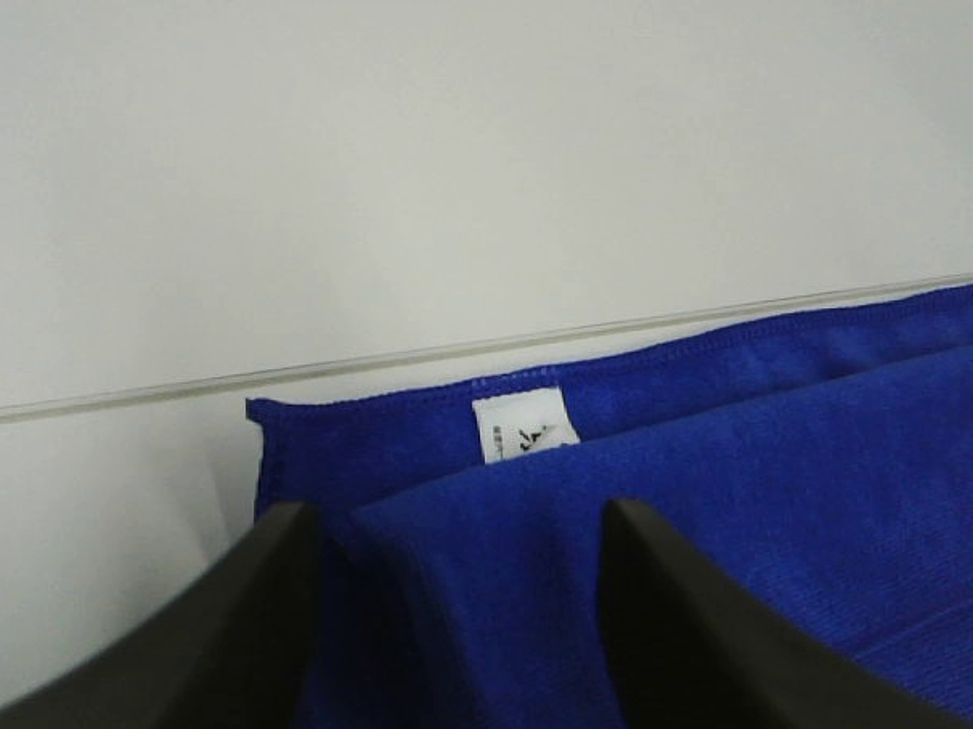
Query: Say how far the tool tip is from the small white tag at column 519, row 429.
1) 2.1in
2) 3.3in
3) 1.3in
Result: 2
